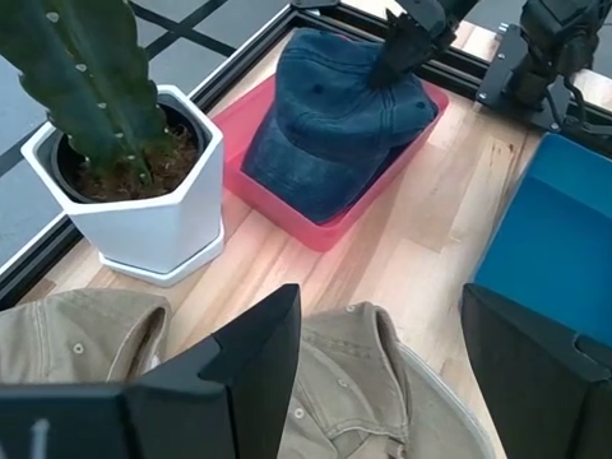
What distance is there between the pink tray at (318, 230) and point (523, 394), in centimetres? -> 33.2 cm
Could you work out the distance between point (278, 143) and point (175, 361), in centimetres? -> 40.5 cm
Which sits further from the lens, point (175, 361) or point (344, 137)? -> point (344, 137)
